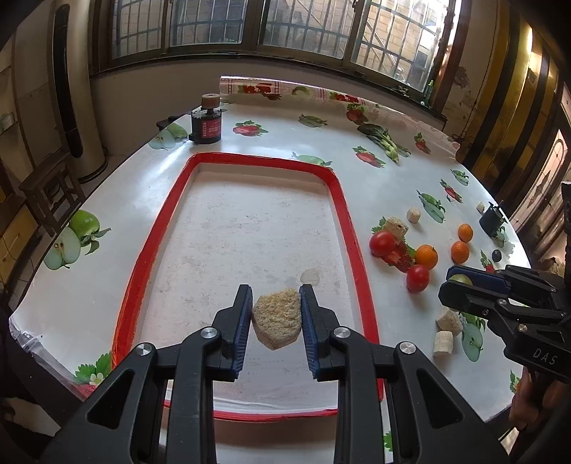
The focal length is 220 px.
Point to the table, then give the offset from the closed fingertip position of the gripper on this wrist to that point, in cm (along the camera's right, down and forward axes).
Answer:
(410,321), offset (15.2, 6.2, 6.6)

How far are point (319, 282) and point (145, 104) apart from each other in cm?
179.3

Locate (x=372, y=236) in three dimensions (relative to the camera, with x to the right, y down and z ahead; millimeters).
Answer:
(119, 2, 249)

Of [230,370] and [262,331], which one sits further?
[262,331]

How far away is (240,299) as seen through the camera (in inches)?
4.14

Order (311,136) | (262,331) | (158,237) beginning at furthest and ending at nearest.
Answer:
(311,136), (158,237), (262,331)

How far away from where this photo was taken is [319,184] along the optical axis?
0.327 metres

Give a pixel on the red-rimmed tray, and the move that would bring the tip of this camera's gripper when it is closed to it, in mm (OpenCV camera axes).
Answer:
(340, 200), offset (85, -79, 142)

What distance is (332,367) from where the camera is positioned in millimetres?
65

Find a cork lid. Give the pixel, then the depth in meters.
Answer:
[210,101], 0.321 meters

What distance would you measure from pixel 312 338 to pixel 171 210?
210mm

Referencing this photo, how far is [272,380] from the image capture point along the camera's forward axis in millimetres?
148

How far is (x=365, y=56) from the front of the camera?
104.1cm

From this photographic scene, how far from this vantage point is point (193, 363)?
0.061 m

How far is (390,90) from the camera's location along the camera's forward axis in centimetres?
101.0

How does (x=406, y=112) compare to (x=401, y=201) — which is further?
(x=406, y=112)

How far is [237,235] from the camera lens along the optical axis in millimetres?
240

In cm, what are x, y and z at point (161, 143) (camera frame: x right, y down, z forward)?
(-20.4, -16.4, 33.5)

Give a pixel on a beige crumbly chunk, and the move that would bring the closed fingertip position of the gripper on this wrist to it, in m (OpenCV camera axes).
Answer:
(276, 317), offset (0.001, 0.007, -0.025)

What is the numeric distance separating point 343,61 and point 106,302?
1571 mm

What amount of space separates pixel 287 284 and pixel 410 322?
14.8 centimetres
